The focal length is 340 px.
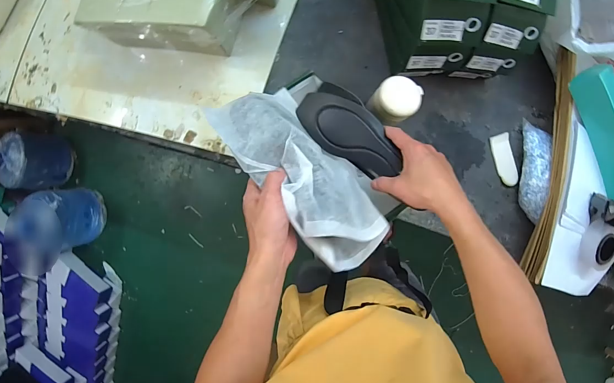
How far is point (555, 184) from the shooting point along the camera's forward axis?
57.5 centimetres

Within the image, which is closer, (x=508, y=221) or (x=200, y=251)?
(x=508, y=221)

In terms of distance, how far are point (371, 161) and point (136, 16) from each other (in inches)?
19.11

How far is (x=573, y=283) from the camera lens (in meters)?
0.56

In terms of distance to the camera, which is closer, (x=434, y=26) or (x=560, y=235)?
(x=434, y=26)

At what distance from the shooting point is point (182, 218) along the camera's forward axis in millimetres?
1443

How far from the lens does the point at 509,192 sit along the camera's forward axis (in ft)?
2.26

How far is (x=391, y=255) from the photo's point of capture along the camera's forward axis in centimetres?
70.7

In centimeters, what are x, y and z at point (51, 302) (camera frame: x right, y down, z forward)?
(-126.4, 50.7, 124.0)

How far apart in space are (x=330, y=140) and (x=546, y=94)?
2.093 ft

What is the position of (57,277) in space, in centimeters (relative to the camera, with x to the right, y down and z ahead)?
(-117.7, 37.1, 122.5)

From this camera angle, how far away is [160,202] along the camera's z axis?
4.791ft

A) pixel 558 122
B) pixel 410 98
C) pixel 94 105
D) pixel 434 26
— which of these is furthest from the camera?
pixel 94 105

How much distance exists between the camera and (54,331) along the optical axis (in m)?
1.23

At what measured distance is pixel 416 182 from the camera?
0.41m

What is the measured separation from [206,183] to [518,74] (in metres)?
1.23

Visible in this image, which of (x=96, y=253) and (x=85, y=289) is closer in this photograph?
(x=85, y=289)

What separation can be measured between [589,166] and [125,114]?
1035 mm

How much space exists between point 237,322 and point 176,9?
0.50m

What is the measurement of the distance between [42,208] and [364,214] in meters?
1.33

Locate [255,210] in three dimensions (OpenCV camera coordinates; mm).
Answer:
(-63, 23, 407)

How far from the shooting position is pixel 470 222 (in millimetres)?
366

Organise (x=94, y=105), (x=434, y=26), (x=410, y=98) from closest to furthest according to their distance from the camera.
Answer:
(x=434, y=26) < (x=410, y=98) < (x=94, y=105)
